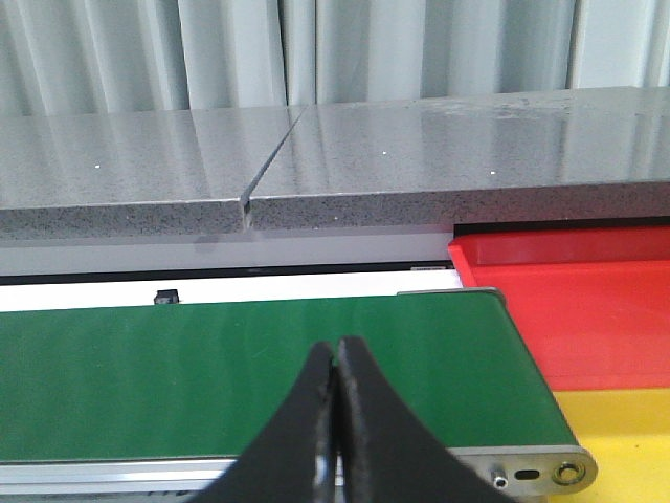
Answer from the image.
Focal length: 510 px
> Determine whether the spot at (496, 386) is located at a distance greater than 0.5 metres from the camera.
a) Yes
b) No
b) No
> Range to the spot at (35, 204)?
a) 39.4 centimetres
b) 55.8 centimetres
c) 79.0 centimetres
b) 55.8 centimetres
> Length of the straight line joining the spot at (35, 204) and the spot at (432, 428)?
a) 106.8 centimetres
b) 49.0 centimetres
b) 49.0 centimetres
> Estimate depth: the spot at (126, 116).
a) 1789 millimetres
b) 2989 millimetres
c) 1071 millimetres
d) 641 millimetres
c) 1071 millimetres
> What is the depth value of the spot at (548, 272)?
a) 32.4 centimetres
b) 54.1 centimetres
b) 54.1 centimetres
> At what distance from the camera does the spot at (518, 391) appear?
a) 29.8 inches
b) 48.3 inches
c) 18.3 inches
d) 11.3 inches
d) 11.3 inches
